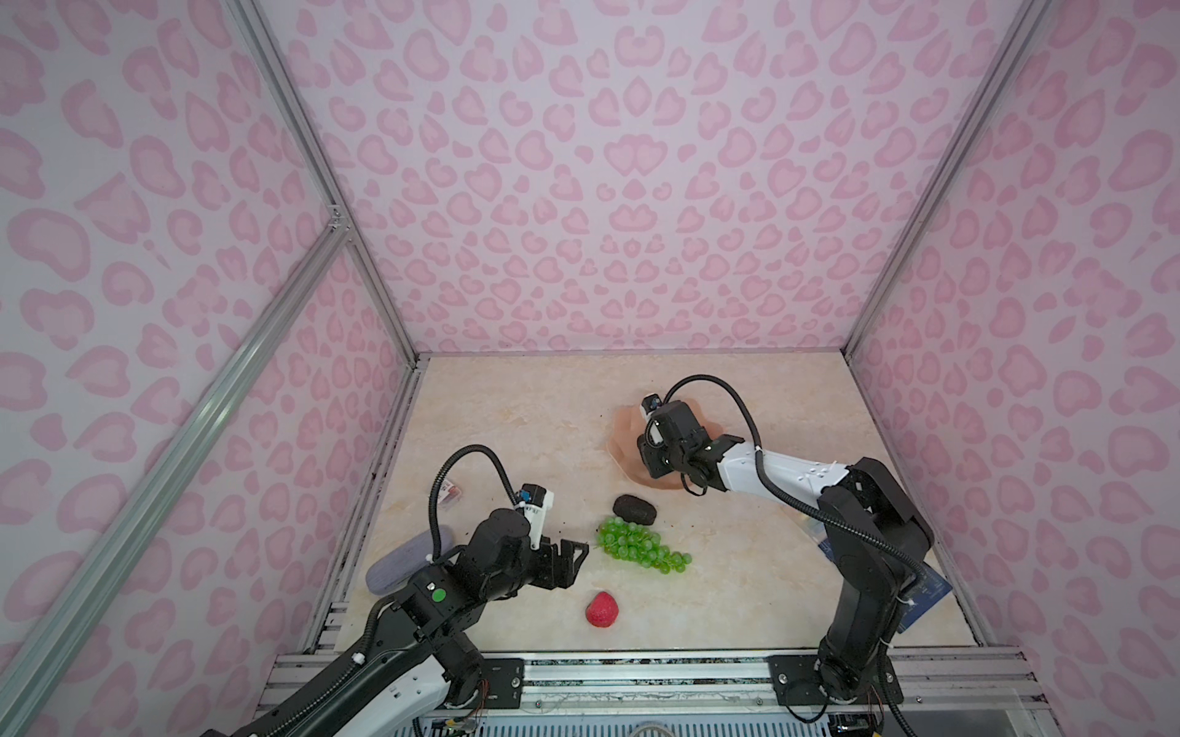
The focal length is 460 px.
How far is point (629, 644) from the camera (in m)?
0.79
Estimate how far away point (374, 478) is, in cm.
105.3
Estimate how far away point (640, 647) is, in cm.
78.7
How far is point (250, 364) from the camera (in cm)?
68.5
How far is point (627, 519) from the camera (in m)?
0.90
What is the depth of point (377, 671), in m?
0.48
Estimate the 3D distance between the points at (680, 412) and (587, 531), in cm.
34.5
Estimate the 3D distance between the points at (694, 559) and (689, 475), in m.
0.26
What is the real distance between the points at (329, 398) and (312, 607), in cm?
40.3
